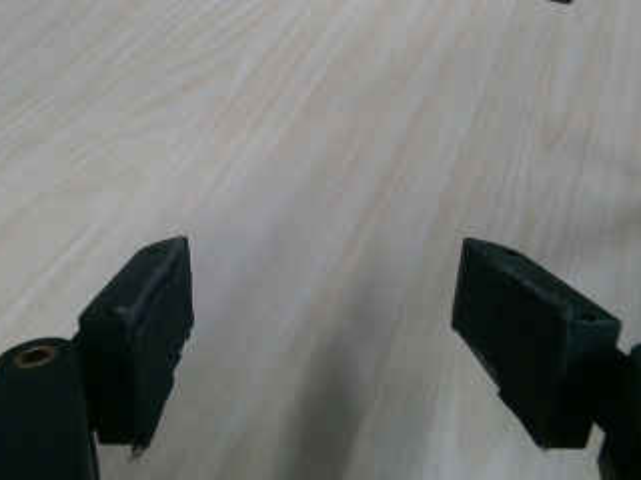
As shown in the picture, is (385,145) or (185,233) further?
(385,145)

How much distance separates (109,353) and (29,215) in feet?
0.445

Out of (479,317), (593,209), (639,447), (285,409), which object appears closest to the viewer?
(639,447)

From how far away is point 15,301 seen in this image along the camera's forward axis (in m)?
0.147

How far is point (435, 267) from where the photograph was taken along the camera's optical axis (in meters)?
0.175

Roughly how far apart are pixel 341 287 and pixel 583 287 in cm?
9.6

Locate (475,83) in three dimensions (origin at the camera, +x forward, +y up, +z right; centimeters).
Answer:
(24.8, 8.7, 8.6)

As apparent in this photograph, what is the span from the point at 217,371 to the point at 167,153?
10.5 cm

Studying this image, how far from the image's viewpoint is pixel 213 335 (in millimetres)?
149

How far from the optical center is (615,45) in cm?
28.5

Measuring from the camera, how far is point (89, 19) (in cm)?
25.0

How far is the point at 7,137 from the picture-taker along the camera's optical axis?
0.626 feet

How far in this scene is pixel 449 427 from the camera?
0.141m

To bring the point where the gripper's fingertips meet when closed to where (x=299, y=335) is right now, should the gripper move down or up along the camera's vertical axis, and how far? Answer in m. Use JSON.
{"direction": "down", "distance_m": 0.026}

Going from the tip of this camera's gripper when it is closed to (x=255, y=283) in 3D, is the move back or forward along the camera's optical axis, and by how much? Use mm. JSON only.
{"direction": "forward", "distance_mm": 49}

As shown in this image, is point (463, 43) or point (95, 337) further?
point (463, 43)

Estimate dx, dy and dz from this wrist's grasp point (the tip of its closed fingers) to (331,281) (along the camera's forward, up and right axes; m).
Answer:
(0.053, -0.008, 0.003)

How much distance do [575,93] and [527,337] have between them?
22.3 cm

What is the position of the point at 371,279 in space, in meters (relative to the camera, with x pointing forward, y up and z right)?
(0.169, -0.015, 0.019)

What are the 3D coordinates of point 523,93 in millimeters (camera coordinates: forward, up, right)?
(247, 81, 111)

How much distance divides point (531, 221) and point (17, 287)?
0.208 metres

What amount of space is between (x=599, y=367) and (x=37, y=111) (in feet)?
0.787

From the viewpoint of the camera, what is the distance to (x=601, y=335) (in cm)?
7.2

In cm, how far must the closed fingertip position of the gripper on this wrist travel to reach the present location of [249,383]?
5.4

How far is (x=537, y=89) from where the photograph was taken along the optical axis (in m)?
0.250

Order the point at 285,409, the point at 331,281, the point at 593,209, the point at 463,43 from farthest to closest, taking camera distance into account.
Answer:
the point at 463,43 > the point at 593,209 > the point at 331,281 > the point at 285,409

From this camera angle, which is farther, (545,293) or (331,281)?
(331,281)
